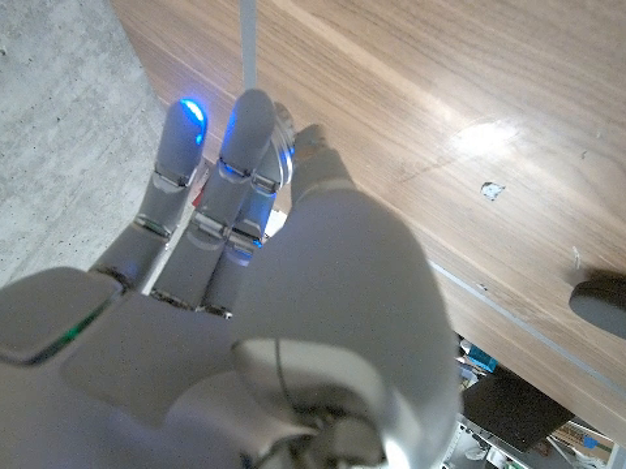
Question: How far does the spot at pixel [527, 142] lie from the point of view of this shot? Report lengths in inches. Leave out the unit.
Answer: 9.2

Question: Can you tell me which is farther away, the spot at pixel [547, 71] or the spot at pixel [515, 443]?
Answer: spot at pixel [515, 443]

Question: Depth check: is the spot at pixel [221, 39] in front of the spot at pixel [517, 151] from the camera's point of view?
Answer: nope

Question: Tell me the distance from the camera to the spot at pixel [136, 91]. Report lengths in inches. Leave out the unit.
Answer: 19.1

